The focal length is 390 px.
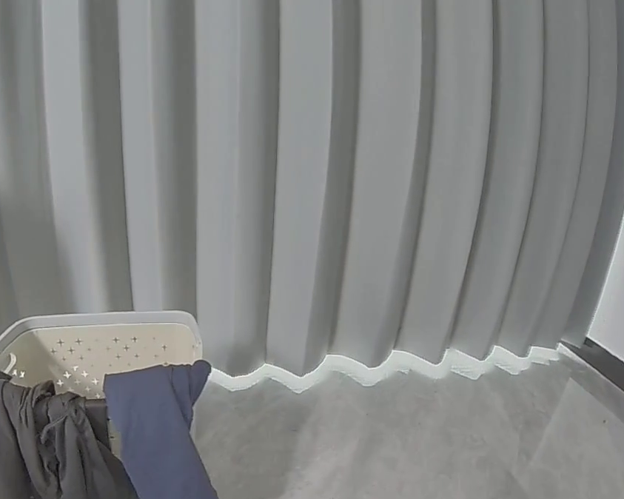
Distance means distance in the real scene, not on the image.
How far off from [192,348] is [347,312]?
0.617m

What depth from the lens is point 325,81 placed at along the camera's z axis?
954 millimetres

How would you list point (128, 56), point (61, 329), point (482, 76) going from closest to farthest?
point (61, 329)
point (128, 56)
point (482, 76)

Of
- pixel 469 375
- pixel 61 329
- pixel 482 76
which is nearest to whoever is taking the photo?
pixel 61 329

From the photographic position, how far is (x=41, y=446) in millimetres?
414

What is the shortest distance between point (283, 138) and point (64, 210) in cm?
60.9

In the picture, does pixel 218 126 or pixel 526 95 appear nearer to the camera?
pixel 218 126

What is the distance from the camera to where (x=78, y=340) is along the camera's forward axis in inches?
26.20

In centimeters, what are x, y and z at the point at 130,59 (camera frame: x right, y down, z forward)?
(-40.7, -48.0, 84.0)

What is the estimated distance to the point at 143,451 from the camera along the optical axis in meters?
0.444

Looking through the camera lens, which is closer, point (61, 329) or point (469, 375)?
point (61, 329)

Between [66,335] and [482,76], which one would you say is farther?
[482,76]

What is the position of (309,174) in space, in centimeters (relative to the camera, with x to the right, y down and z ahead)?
(-0.4, -19.3, 101.5)

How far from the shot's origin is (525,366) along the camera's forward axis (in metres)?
1.388

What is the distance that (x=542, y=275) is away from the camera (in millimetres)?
1338

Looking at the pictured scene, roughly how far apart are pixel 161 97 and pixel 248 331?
2.172ft

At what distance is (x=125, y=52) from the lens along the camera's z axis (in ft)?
2.764

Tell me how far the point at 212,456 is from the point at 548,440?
93.6 centimetres

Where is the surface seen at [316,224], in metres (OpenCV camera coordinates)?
(0.013, -0.065, 1.033)

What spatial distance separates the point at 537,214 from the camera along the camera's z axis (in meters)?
1.286

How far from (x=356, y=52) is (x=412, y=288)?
705mm

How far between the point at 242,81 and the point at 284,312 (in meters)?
0.627

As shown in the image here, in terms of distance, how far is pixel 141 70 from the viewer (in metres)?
0.837
